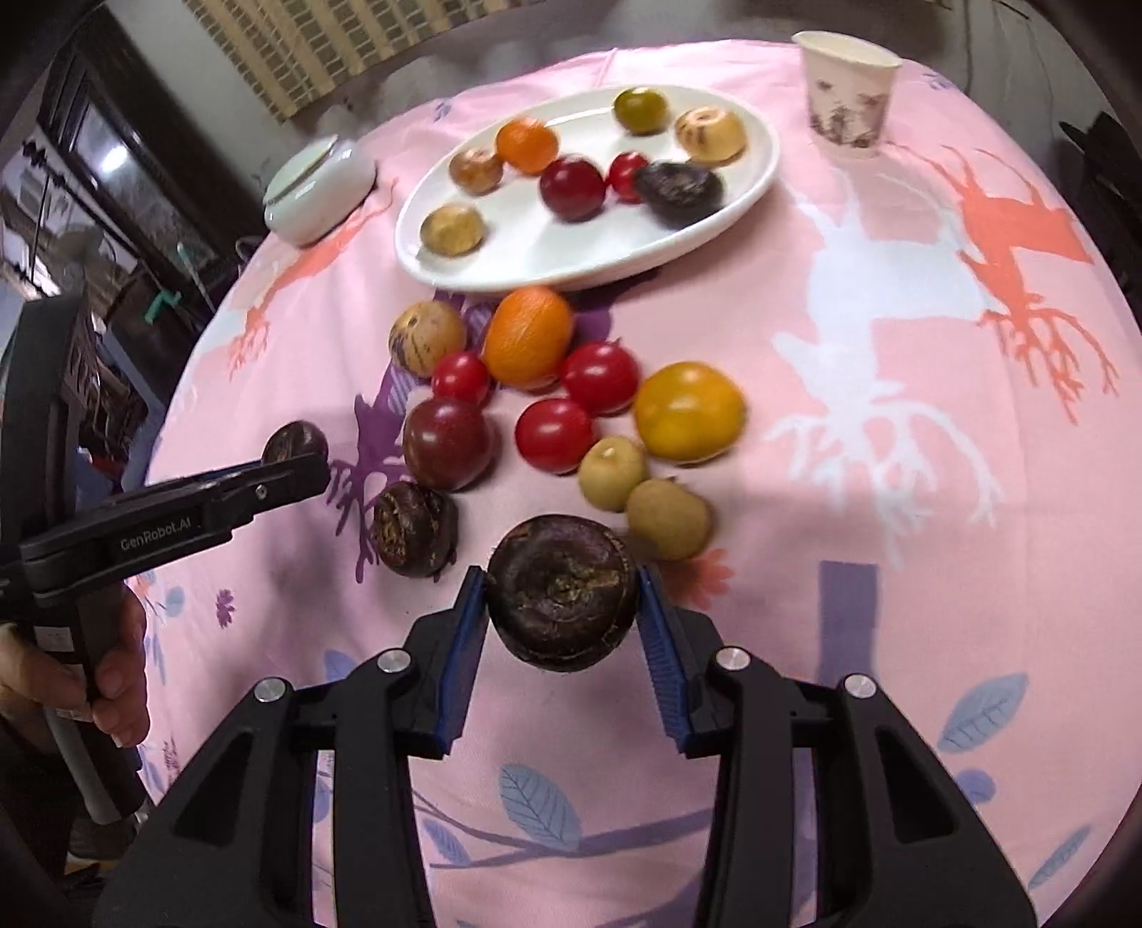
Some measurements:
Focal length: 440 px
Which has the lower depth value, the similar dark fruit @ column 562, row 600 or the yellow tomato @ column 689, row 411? The similar dark fruit is closest.
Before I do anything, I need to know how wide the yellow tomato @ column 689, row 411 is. I'd put it at 3.9 centimeters.
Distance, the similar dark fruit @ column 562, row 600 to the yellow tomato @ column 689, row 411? About 7.6 centimeters apart.
